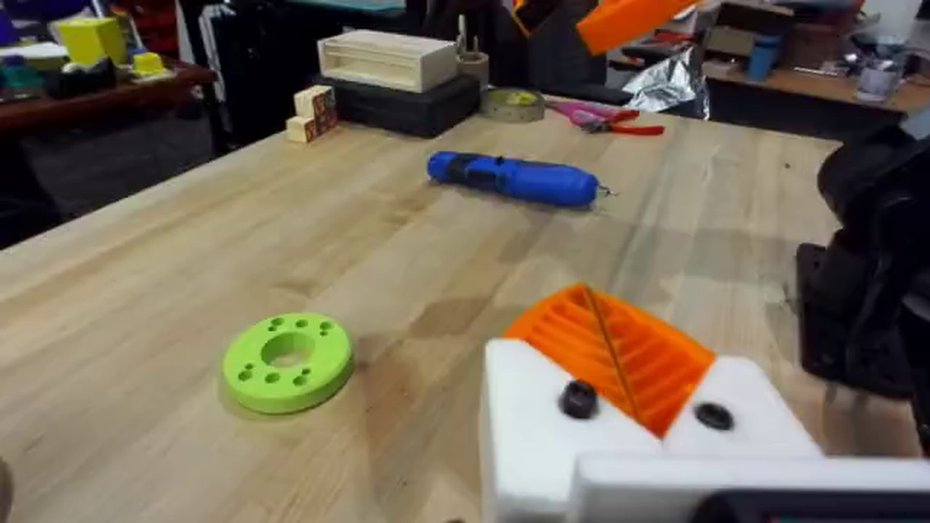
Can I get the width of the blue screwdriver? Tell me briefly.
Probably around 0.045 meters.

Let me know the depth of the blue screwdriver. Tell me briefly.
I'd estimate 0.609 meters.

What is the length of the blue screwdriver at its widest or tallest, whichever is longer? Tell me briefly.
I'd guess 0.209 meters.

